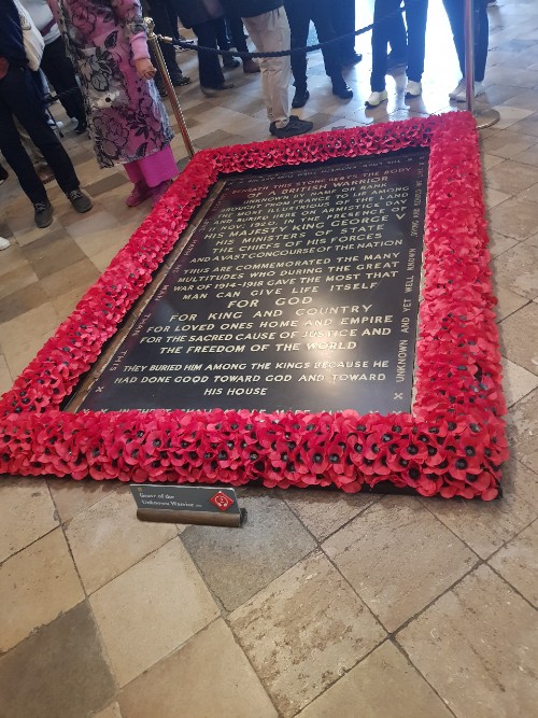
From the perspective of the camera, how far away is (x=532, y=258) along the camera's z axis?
275cm

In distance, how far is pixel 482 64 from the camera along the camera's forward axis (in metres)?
4.59

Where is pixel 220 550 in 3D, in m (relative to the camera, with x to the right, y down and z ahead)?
(-0.18, 0.69, 1.91)

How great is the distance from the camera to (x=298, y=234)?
134 inches

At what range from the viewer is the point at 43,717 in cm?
160

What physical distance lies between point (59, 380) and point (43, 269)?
1.77 meters

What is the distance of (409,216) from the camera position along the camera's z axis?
3.24 meters

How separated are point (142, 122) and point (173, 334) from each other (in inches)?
77.4

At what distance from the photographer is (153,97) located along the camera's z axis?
3.90 m

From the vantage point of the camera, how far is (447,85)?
503cm

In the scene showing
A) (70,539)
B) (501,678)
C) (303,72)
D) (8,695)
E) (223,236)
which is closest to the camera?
(501,678)

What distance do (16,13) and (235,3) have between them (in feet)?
5.30

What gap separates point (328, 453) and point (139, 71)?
10.0ft

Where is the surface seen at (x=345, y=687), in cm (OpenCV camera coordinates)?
(22, 92, 148)

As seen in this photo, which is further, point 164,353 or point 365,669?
point 164,353

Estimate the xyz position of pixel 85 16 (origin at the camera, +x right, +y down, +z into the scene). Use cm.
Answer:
(-120, -224, 344)

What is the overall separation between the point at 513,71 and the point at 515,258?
10.7ft

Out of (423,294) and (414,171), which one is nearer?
(423,294)

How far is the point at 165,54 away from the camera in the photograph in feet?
23.2

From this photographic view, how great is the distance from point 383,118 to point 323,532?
4.09 m

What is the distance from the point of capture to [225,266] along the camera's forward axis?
3312mm

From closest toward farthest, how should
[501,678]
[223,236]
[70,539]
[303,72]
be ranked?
[501,678], [70,539], [223,236], [303,72]
